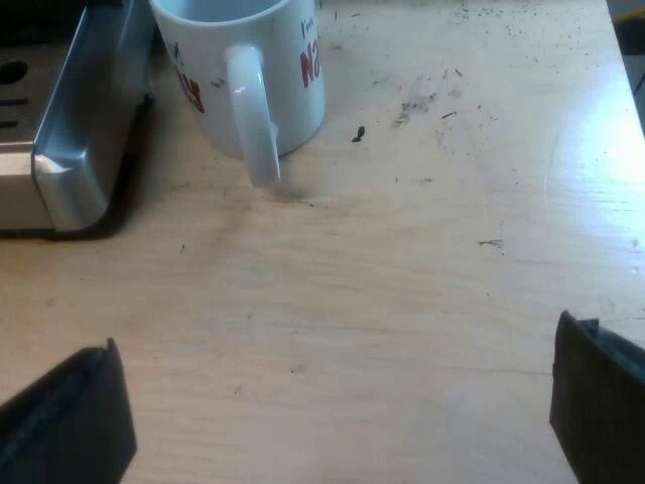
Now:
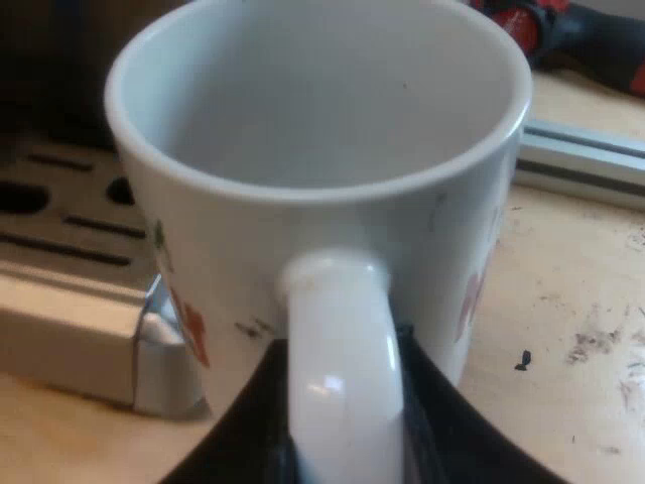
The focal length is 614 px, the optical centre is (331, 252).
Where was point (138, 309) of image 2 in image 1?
[29, 153]
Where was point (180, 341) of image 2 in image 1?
[65, 169]
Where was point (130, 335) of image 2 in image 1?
[29, 173]
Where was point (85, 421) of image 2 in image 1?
[31, 252]
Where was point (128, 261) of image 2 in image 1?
[15, 123]
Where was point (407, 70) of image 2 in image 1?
out of view
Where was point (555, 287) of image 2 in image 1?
[386, 72]
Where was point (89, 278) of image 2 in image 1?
out of view
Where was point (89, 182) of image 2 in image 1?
out of view
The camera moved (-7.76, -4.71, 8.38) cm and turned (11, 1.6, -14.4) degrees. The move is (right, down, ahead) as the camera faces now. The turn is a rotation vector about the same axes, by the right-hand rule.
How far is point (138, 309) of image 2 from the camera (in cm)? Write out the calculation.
Same point in image 1: (29, 153)
Lens distortion: small
Without the rotation = (29, 153) rotated by (-11, -1.6, 14.4) degrees = (34, 197)
Shift in y = 197 − 309 = -112 px
Pixels from centre = 197 − 252 = -55 px
Depth = (focal length × move down − pixels from centre × move ahead) ÷ shift = (614 × (-4.71) − (-55) × 8.38) ÷ (-112) = (-2891.94 − (-460.9)) ÷ (-112) = -2431.04 ÷ (-112) = 21.7 cm
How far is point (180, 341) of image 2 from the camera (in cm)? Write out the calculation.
Same point in image 1: (65, 169)
Lens distortion: small
Without the rotation = (65, 169) rotated by (-11, -1.6, 14.4) degrees = (64, 221)
Shift in y = 221 − 341 = -120 px
Pixels from centre = 221 − 252 = -31 px
Depth = (focal length × move down − pixels from centre × move ahead) ÷ shift = (614 × (-4.71) − (-31) × 8.38) ÷ (-120) = (-2891.94 − (-259.78)) ÷ (-120) = -2632.16 ÷ (-120) = 21.9 cm
